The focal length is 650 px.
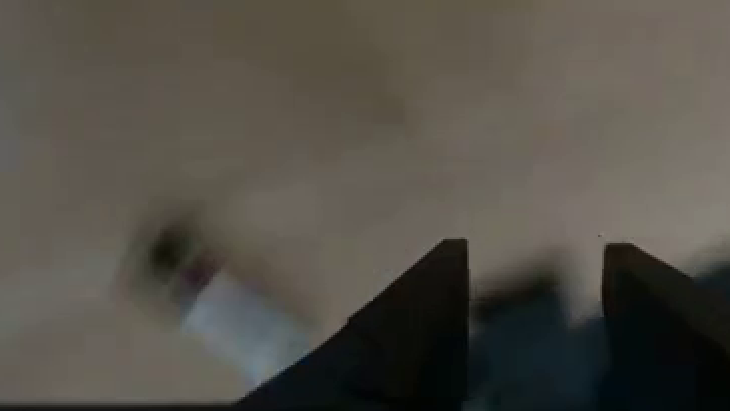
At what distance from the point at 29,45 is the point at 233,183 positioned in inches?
1.53

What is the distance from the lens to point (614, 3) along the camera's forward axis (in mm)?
105

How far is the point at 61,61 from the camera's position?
10.9 cm

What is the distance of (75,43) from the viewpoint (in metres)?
0.107

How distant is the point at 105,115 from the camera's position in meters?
0.115

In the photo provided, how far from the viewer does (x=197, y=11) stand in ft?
0.343

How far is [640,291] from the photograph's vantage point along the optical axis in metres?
0.084

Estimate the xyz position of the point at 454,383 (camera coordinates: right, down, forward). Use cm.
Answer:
(1.2, 2.4, 8.7)

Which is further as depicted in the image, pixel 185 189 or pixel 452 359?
pixel 185 189

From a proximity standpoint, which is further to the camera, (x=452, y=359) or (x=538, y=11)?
(x=538, y=11)

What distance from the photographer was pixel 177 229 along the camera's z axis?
13.1 centimetres

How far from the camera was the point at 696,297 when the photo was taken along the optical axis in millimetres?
77

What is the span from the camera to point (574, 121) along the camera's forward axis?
0.121 m

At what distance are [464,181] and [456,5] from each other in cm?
3.8

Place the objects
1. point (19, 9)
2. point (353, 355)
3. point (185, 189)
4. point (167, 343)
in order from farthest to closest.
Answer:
1. point (167, 343)
2. point (185, 189)
3. point (19, 9)
4. point (353, 355)

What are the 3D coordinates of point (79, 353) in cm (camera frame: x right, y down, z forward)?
(-5.9, 3.1, 15.2)

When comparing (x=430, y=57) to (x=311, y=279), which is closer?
(x=430, y=57)

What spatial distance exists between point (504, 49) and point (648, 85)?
31mm

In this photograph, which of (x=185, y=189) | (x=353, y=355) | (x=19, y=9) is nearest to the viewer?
(x=353, y=355)

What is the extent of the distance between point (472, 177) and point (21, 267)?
0.087 meters

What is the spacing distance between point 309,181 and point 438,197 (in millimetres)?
26

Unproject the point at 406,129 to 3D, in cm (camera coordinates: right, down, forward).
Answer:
(0.8, -1.4, 12.1)
